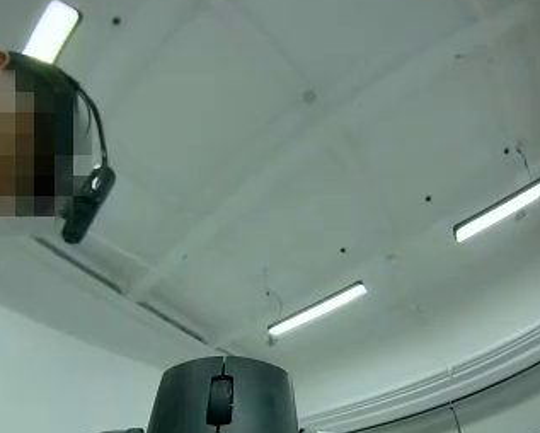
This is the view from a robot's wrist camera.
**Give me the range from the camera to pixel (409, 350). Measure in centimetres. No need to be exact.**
Somewhere near 296cm.

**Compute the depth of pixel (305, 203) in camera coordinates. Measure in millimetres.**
Depth: 2653mm.

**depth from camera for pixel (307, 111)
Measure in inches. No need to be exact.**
It's about 87in away.

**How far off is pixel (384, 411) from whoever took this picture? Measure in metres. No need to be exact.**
Roughly 2.63m.

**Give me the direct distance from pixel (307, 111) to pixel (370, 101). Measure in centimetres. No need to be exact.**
Around 49cm.

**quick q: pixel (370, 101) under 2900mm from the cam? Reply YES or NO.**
YES

